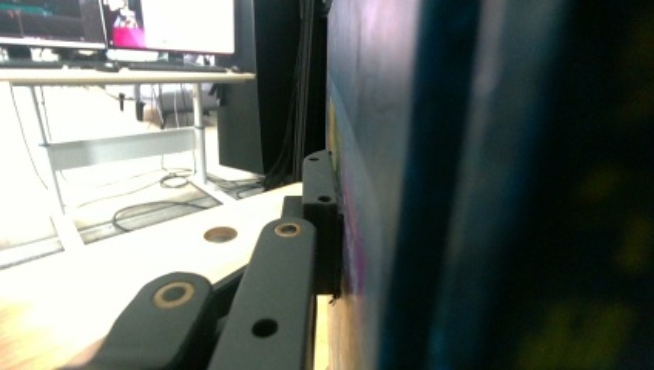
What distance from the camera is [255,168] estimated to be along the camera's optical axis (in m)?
2.04

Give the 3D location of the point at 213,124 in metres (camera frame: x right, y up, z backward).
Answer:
(-0.815, 0.442, -2.409)

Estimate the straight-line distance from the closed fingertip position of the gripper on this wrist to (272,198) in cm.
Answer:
54.1

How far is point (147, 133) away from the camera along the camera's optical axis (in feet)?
5.96

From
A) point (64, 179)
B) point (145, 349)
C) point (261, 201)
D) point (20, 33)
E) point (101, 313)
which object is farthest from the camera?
point (64, 179)

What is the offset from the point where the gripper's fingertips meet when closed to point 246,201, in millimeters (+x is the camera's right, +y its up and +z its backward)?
(-158, -27, -505)

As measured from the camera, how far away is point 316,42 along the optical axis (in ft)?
5.35

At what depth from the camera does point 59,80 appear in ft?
3.96

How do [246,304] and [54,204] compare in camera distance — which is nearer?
[246,304]

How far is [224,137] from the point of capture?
2155mm

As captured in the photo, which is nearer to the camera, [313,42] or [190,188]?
[313,42]

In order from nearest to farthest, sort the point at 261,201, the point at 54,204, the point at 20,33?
the point at 261,201 < the point at 20,33 < the point at 54,204

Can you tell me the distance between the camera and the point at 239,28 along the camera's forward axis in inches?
71.80

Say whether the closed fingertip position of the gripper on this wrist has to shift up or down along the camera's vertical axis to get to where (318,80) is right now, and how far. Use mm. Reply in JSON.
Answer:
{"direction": "up", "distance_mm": 531}

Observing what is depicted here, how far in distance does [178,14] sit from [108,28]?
334 mm

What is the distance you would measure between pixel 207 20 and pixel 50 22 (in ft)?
2.23

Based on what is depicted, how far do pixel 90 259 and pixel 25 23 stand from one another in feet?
5.01

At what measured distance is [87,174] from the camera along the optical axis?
2.01m

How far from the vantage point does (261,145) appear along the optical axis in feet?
6.30

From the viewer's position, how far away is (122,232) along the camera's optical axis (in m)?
1.61

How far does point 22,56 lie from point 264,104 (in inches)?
41.05

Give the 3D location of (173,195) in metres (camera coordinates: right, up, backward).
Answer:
(-0.931, -0.059, -2.029)

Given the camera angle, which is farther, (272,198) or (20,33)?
(20,33)

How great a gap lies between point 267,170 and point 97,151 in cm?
86.6

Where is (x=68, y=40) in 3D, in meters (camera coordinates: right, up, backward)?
(-1.163, 0.652, -1.496)

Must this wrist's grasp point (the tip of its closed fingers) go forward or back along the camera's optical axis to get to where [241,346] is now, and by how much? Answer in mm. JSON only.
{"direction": "back", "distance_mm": 60}

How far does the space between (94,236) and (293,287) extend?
1.85 meters
